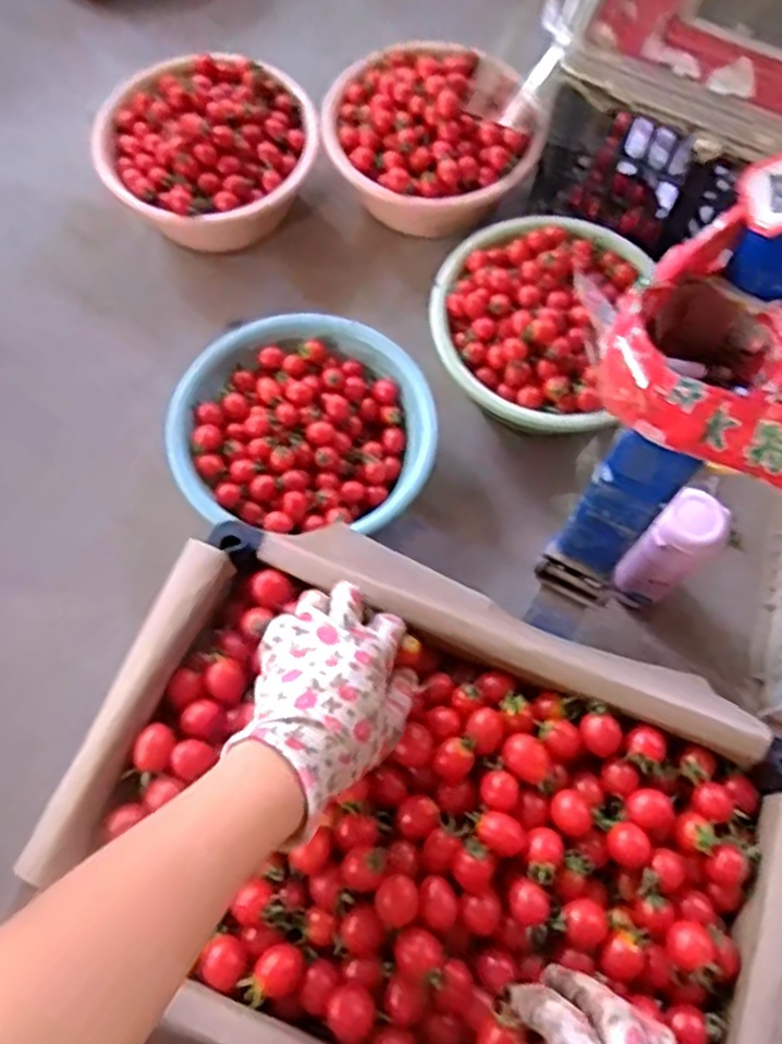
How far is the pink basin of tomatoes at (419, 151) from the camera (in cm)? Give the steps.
Edge pixels: (359, 60), (495, 208)
Physical size ≈ 24.5 cm
Apparent size = √((495 - 359)² + (208 - 60)²) = 201 px
Focal length ≈ 790 px
Depth = focal length · physical size / apparent size = 790 · 24.5 / 201 = 96.3 cm
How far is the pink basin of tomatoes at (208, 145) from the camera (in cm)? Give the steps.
Edge pixels: (90, 150), (319, 150)
Physical size ≈ 27.7 cm
Apparent size = 319 - 90 = 229 px
Depth = focal length · physical size / apparent size = 790 · 27.7 / 229 = 95.6 cm
